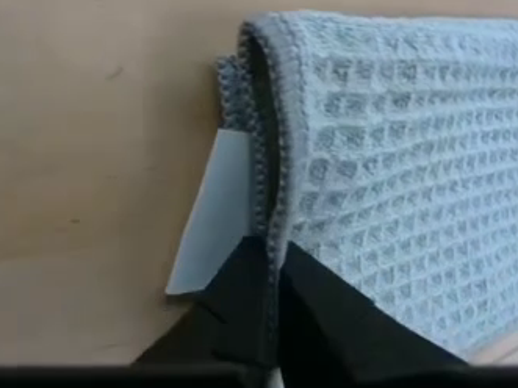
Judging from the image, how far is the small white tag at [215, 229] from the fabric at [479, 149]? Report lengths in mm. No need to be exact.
Approximately 96mm.

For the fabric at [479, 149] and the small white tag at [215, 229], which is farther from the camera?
The fabric.

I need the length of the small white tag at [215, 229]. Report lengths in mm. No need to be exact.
Approximately 36mm.

